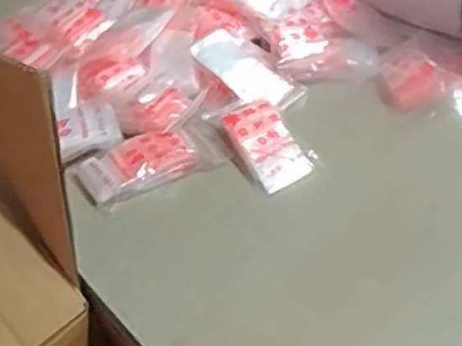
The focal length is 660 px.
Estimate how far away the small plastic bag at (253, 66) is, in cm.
60.7
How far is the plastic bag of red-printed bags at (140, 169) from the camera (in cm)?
53.3
